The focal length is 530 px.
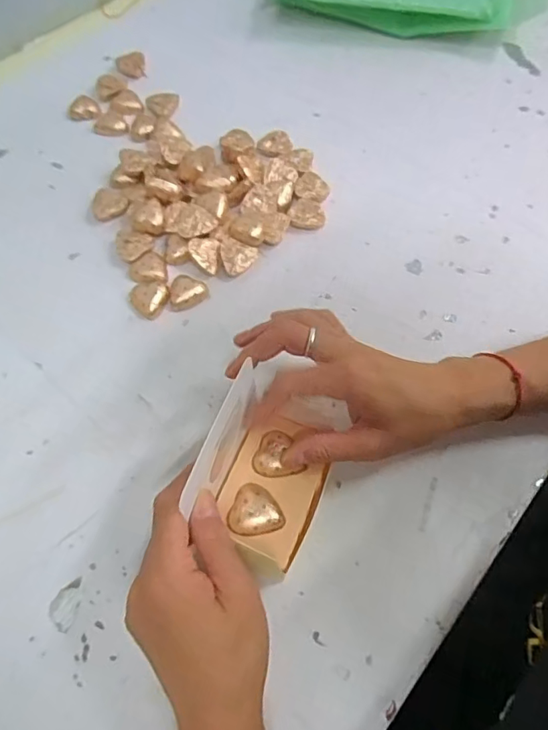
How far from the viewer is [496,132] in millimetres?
556

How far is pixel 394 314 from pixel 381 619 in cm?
23.3

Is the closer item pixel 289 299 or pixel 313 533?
pixel 313 533

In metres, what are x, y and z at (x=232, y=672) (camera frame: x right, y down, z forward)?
(-0.020, 0.146, 0.250)

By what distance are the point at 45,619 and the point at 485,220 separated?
479mm

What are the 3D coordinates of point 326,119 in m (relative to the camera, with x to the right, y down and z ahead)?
(0.056, -0.260, 0.557)

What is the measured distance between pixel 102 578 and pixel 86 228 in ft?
1.003

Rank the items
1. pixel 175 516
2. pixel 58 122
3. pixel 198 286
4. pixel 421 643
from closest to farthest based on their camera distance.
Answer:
pixel 175 516 → pixel 421 643 → pixel 198 286 → pixel 58 122

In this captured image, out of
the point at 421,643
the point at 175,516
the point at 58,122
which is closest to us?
the point at 175,516

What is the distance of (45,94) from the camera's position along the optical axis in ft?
1.909

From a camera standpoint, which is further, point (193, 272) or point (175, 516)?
point (193, 272)

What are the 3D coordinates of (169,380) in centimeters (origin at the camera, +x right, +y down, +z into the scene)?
(-8.2, 1.2, 41.2)

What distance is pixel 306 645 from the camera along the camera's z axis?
323 millimetres

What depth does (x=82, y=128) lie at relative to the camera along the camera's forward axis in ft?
1.806

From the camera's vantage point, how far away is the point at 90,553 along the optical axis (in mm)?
349

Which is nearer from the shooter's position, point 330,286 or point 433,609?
point 433,609

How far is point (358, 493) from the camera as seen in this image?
0.372 metres

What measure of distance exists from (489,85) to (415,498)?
47.7cm

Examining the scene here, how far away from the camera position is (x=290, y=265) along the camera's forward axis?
46.3cm

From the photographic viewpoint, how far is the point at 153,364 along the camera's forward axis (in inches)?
16.50

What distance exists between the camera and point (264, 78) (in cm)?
58.0

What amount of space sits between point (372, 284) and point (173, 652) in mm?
318

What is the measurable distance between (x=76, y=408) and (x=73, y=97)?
1.250 ft
